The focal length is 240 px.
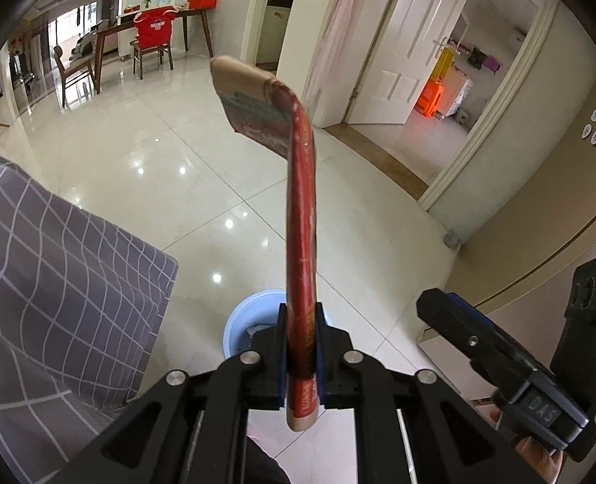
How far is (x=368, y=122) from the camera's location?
1.710 m

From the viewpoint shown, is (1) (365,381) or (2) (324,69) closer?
(1) (365,381)

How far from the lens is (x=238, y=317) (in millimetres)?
489

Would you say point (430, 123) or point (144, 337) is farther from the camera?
point (430, 123)

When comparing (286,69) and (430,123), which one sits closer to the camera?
(286,69)

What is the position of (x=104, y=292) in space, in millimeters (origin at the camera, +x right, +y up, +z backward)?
(-189, -47, -174)

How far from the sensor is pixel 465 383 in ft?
2.144

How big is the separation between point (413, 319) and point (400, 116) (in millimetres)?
1805

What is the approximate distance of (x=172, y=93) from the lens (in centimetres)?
146.9

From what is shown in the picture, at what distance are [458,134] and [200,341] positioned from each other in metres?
3.644

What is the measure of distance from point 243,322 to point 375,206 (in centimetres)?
89.9

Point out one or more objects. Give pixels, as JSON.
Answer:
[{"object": "flattened red carton", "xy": [301, 239]}]

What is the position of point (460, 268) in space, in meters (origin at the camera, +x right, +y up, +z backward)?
(0.775, -0.121, -0.953)

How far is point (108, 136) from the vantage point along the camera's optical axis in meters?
1.069

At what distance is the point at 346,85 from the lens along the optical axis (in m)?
1.298

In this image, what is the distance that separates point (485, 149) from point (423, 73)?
3.843ft

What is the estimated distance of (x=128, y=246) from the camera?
0.261 metres

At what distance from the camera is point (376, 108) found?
158.6 cm
